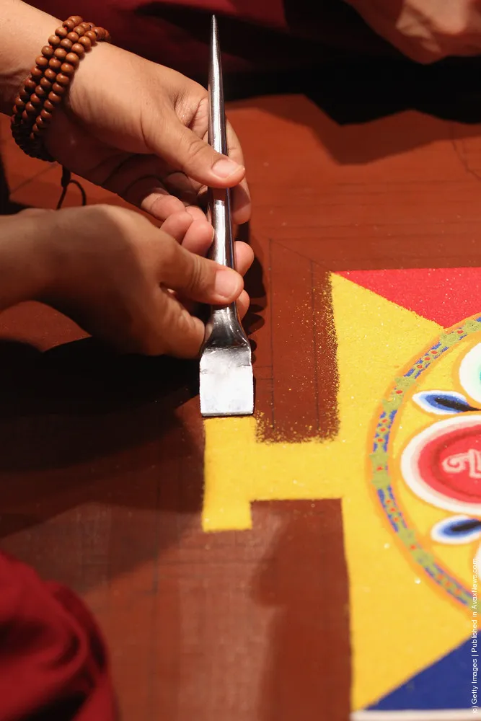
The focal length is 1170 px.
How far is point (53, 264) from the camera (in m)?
0.547
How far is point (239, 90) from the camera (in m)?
0.760
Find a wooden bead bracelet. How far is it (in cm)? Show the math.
Location: (51, 83)
Edges: (19, 146), (81, 19)
Size in the image = sqrt((81 - 19)^2 + (146 - 19)^2) = 141 px
Real size: about 7.7 cm
Distance = focal length * real size / size in the image = 1170 * 7.7 / 141 = 63.9 cm
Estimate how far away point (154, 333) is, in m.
0.579
